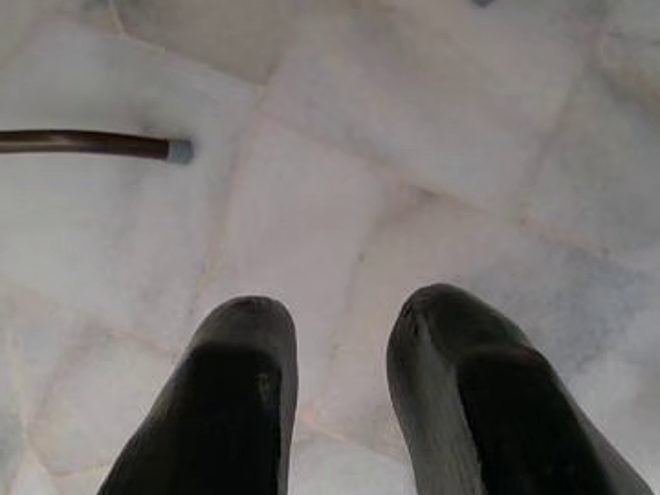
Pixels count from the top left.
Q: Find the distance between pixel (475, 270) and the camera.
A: 714 mm
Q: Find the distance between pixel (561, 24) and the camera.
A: 737 mm
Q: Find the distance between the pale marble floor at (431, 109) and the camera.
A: 742 mm
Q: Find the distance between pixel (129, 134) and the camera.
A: 790 mm
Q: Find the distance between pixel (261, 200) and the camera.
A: 753 mm
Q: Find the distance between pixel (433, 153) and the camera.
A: 736 mm
